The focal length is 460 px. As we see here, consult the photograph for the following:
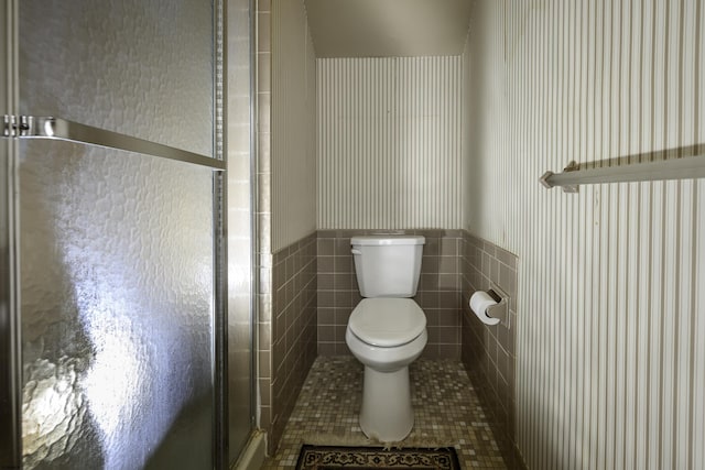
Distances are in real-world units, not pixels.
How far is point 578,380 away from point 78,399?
45.4 inches

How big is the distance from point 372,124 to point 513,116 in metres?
1.38

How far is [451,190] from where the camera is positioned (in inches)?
121

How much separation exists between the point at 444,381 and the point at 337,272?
0.98 m

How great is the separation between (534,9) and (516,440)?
1.55m

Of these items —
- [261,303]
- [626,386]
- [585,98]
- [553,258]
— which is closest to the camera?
[626,386]

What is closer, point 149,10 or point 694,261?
point 694,261

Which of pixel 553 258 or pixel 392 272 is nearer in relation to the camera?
pixel 553 258

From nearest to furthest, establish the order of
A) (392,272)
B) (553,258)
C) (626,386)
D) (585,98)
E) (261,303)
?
(626,386), (585,98), (553,258), (261,303), (392,272)

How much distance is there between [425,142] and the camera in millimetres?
3062

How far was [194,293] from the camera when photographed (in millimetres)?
1357

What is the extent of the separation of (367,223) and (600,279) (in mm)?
2106

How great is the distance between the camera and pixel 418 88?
10.00ft

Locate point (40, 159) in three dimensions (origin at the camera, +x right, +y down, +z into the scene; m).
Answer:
(-0.52, -0.13, 0.76)

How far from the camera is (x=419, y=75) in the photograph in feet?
9.98

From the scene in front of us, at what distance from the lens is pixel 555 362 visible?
1.35 m

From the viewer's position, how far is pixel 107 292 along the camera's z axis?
3.06 feet

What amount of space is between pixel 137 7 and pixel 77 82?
0.30m

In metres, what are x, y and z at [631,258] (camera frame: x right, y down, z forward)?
(0.57, 0.05, 0.94)

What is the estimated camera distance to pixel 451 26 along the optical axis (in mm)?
2740

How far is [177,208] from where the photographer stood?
1.25 metres

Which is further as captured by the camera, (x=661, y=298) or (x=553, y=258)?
(x=553, y=258)

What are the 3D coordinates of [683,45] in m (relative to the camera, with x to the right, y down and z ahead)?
(0.57, -0.32, 0.78)
